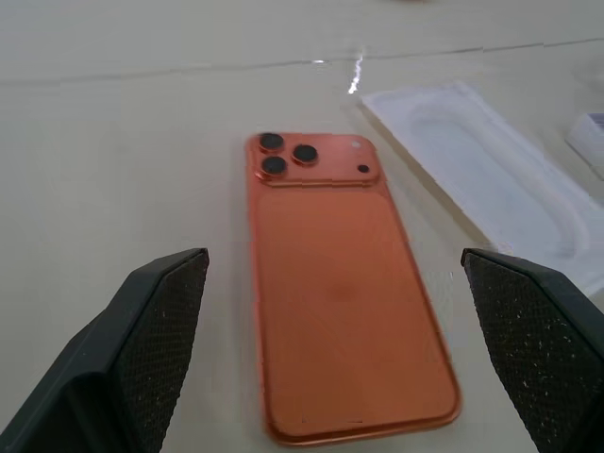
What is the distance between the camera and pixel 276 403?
0.126 m

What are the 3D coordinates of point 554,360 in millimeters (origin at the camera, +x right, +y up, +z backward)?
(45, -24, -66)

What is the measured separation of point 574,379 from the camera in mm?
62

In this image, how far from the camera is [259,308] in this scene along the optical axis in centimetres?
14.7

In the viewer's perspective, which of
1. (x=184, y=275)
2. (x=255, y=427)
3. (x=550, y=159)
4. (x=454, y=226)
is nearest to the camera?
(x=184, y=275)

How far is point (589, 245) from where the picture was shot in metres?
0.211

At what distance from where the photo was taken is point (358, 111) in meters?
0.255

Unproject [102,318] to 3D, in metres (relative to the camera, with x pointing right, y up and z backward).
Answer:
(-0.035, -0.016, -0.064)

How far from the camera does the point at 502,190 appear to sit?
22.9cm

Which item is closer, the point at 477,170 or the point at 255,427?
the point at 255,427

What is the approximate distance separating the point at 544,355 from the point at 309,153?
6.06 inches

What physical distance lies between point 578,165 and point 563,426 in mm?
251

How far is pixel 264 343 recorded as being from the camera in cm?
13.7

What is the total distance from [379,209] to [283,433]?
11.4 centimetres

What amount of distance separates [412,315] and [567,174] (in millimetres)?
178

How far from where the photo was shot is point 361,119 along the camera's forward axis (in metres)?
0.250

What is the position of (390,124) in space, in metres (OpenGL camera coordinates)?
(0.059, 0.071, -0.252)

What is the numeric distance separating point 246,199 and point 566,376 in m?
0.153

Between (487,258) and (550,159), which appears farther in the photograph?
(550,159)

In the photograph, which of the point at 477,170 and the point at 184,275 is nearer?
the point at 184,275

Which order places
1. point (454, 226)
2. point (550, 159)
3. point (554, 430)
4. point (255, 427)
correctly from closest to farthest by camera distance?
point (554, 430)
point (255, 427)
point (454, 226)
point (550, 159)

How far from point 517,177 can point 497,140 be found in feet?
0.118

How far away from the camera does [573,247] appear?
8.19 inches
